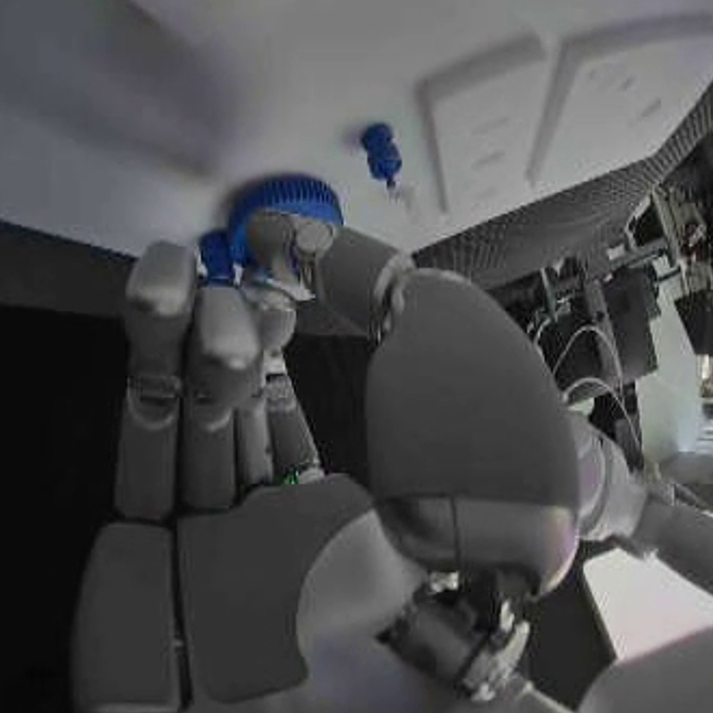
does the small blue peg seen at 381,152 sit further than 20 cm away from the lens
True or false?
false

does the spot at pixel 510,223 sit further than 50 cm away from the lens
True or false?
false

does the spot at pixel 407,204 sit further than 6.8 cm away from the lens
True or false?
true

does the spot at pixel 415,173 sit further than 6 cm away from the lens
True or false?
true

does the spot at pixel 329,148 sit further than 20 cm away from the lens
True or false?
false

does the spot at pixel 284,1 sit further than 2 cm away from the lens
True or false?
true

